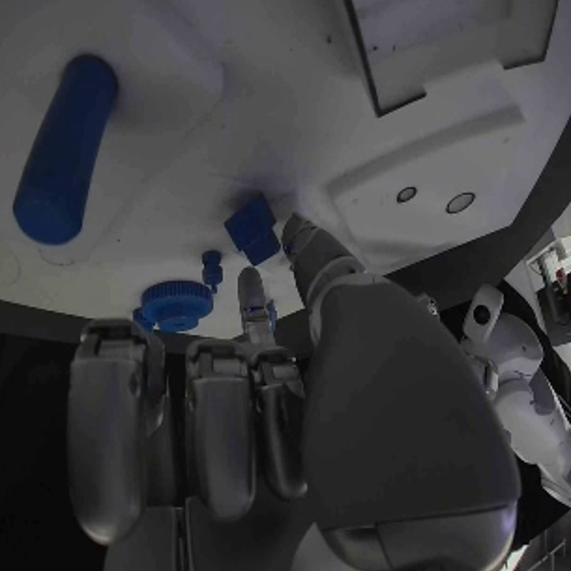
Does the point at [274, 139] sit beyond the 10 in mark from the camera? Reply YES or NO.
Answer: NO
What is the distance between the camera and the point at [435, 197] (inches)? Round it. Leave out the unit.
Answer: 5
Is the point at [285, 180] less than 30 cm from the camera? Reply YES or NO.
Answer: YES
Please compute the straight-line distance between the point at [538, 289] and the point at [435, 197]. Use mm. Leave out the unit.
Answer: 1772
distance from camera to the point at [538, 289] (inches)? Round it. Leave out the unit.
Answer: 43
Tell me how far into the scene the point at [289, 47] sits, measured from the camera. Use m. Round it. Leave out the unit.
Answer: 0.07
